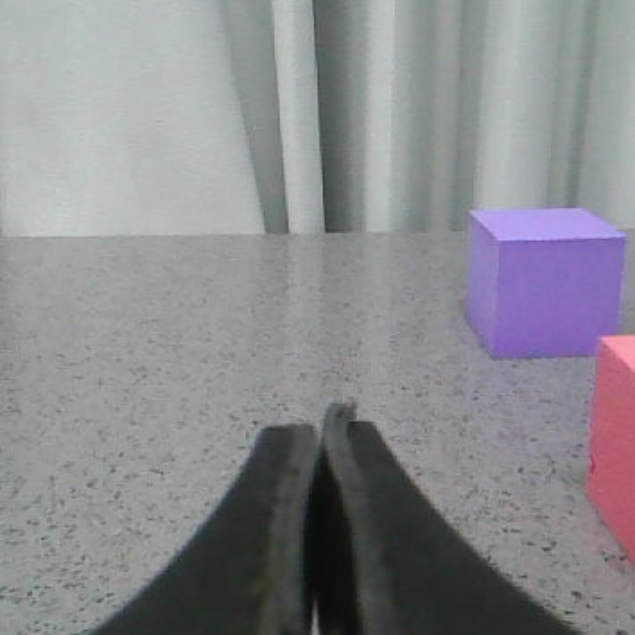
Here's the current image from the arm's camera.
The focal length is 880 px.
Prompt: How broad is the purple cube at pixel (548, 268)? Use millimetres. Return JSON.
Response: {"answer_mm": 78}

